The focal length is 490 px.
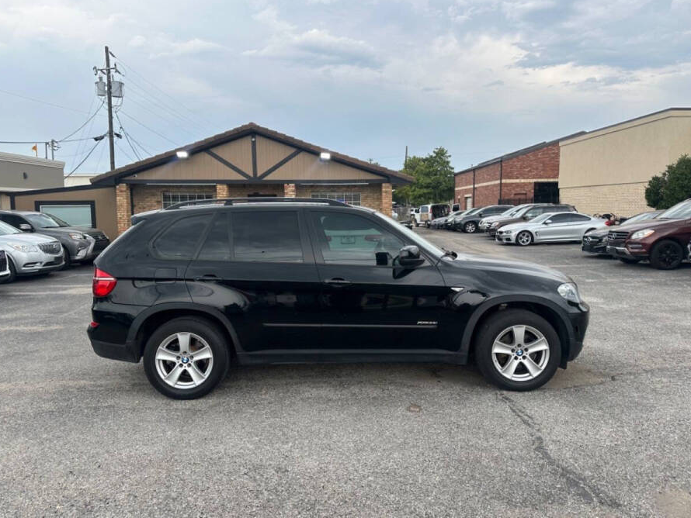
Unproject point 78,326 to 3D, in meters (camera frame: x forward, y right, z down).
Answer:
(7.01, -3.81, 0.95)

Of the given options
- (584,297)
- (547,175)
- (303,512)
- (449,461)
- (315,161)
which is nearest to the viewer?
(303,512)

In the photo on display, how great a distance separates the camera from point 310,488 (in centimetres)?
290

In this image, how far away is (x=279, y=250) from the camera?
426 cm

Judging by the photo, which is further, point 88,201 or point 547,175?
point 547,175

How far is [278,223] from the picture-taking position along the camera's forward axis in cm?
434

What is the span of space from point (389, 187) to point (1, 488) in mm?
18106

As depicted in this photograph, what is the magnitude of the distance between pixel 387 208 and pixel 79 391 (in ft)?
53.7

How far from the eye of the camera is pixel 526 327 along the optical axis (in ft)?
13.8

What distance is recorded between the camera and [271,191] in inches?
802

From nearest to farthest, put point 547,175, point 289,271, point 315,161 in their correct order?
point 289,271, point 315,161, point 547,175

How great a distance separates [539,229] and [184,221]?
1780cm

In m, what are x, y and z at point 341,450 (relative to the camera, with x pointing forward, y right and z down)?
(3.34, -0.03, 1.29)

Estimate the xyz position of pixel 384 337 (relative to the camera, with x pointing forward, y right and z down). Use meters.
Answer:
(4.22, 0.33, 0.67)

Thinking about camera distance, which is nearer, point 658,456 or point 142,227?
point 658,456

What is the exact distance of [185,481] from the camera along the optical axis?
2981 mm

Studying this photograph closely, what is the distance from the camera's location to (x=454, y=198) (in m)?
54.3

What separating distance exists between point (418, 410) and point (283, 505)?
1.52 metres

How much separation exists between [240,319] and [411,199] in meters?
52.9

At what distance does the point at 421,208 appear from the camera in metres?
40.3

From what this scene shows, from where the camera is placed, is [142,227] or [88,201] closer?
[142,227]

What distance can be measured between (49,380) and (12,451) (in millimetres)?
1547

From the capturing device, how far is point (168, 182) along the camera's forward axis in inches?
756
